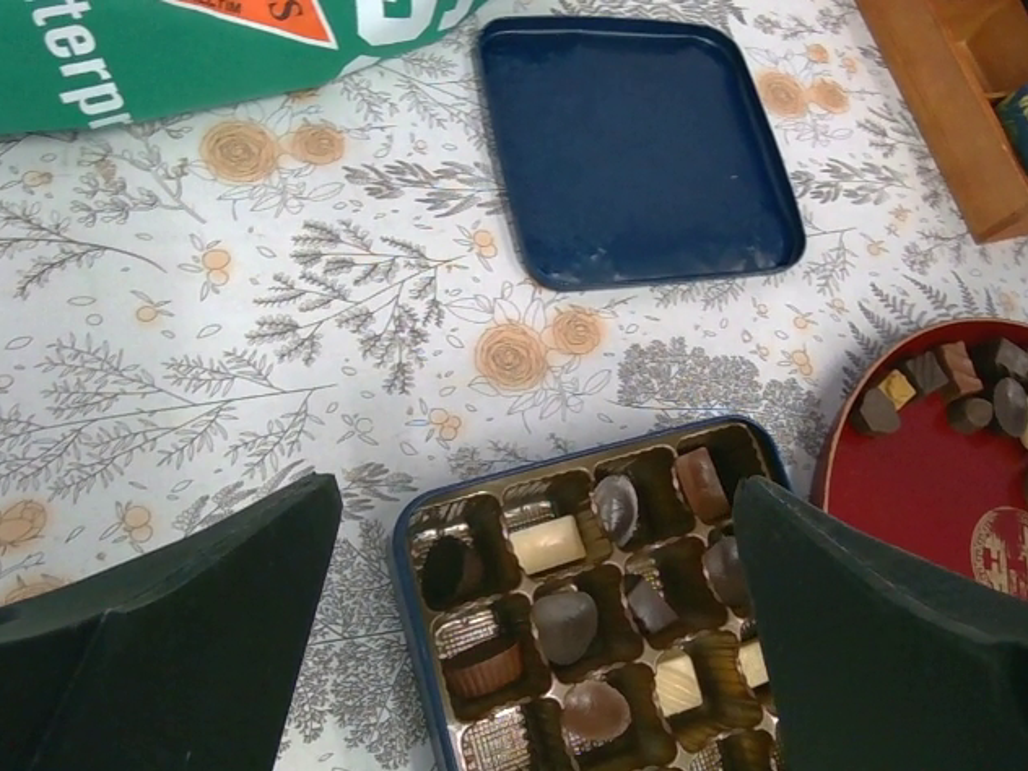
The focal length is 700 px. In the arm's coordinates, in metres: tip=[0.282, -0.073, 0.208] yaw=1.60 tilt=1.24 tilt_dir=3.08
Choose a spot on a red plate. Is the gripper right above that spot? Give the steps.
Red plate: at (919, 487)
Spot straight below the gripper: (444, 572)
Error right in the image ≈ 0.280 m
Error up in the image ≈ 0.060 m
Image right, in the arm's axes = (cos(yaw), sin(yaw)) = (cos(1.60), sin(1.60)) = (-0.029, 1.000)
Image up, in the arm's axes = (-sin(yaw), cos(yaw)) = (-1.000, -0.029)
Move = error right × image right + error up × image up = 0.280 × (-0.029, 1.000) + 0.060 × (-1.000, -0.029) = (-0.068, 0.278) m
Goal = tip + move = (0.282, -0.073) + (-0.068, 0.278) = (0.214, 0.205) m
Distance to move = √((-0.068)² + 0.278²) = 0.286 m
Lined up (within 0.02 m)? 0.286 ≥ 0.02, so no
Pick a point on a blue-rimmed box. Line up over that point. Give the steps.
Blue-rimmed box: at (459, 513)
Spot straight below the gripper: (444, 572)
Error right in the image ≈ 0.005 m
Error up in the image ≈ 0.026 m
Image right, in the arm's axes = (cos(yaw), sin(yaw)) = (cos(1.60), sin(1.60)) = (-0.029, 1.000)
Image up, in the arm's axes = (-sin(yaw), cos(yaw)) = (-1.000, -0.029)
Move = error right × image right + error up × image up = 0.005 × (-0.029, 1.000) + 0.026 × (-1.000, -0.029) = (-0.026, 0.004) m
Goal = tip + move = (0.282, -0.073) + (-0.026, 0.004) = (0.256, -0.069) m
Distance to move = √((-0.026)² + 0.004²) = 0.026 m
Lined up already (within 0.02 m)? 0.026 ≥ 0.02, so no
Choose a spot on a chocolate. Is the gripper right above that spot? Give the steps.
Chocolate: at (565, 610)
Spot straight below the gripper: (444, 572)
Error right in the image ≈ 0.056 m
Error up in the image ≈ -0.015 m
Image right, in the arm's axes = (cos(yaw), sin(yaw)) = (cos(1.60), sin(1.60)) = (-0.029, 1.000)
Image up, in the arm's axes = (-sin(yaw), cos(yaw)) = (-1.000, -0.029)
Move = error right × image right + error up × image up = 0.056 × (-0.029, 1.000) + (-0.015) × (-1.000, -0.029) = (0.013, 0.056) m
Goal = tip + move = (0.282, -0.073) + (0.013, 0.056) = (0.295, -0.017) m
Distance to move = √(0.013² + 0.056²) = 0.057 m
Lined up (within 0.02 m)? 0.057 ≥ 0.02, so no
